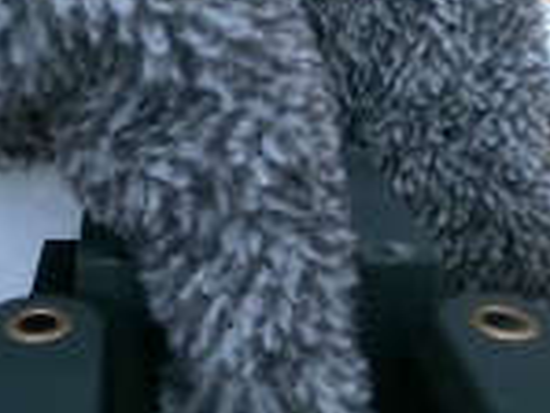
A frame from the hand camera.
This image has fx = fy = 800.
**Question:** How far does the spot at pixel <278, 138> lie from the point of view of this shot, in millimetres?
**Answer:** 76 mm

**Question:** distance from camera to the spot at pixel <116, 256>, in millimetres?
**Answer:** 79 mm

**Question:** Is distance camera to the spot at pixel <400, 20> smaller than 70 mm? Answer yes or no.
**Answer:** no

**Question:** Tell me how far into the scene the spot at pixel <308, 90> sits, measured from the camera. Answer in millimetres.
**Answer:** 79 mm

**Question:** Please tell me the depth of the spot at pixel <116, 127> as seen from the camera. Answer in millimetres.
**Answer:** 75 mm

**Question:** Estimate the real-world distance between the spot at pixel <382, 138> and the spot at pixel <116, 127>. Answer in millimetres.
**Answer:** 42 mm

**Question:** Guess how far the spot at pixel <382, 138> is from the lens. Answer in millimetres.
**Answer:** 106 mm

